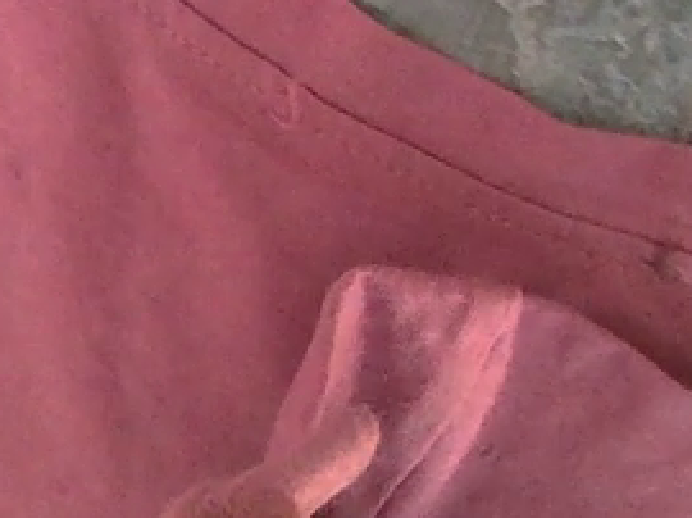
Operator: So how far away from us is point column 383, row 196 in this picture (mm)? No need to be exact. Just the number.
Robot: 170
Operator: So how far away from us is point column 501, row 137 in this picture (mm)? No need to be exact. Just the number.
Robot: 162
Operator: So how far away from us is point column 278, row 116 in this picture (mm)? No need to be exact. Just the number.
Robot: 168
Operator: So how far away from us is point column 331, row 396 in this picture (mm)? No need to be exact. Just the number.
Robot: 164
